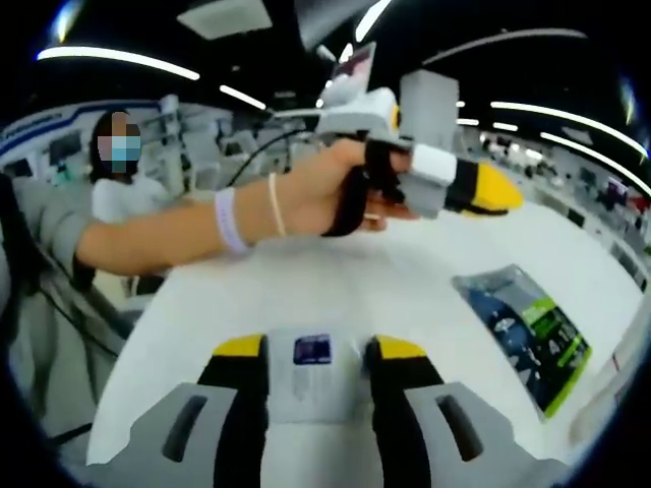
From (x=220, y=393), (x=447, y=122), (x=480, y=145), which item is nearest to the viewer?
(x=220, y=393)

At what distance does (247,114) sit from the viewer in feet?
14.661

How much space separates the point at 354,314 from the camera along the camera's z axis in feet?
0.483

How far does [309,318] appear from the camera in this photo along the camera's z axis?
0.473ft

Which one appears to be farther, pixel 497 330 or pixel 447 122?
pixel 447 122

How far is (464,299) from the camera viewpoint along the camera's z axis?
0.153 meters

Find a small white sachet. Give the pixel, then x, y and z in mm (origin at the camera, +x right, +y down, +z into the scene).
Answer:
[314, 374], at (-5, 74, 106)

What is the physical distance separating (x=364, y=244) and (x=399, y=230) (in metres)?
0.065

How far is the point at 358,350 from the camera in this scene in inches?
4.75

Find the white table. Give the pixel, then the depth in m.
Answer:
[387,276], 0.187 m

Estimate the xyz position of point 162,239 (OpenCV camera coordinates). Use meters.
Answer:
(-0.166, -0.004, 0.178)

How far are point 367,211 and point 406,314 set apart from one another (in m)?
0.105

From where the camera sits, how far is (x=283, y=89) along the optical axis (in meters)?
4.105

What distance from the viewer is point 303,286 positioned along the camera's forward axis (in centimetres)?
17.4

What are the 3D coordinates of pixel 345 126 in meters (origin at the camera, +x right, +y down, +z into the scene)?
(0.018, -0.097, 0.160)

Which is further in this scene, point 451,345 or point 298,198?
point 298,198

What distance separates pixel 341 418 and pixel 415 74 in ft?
15.713

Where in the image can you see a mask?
[124,155]

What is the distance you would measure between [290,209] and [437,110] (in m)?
4.388

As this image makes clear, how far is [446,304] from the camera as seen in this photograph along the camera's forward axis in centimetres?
15.1
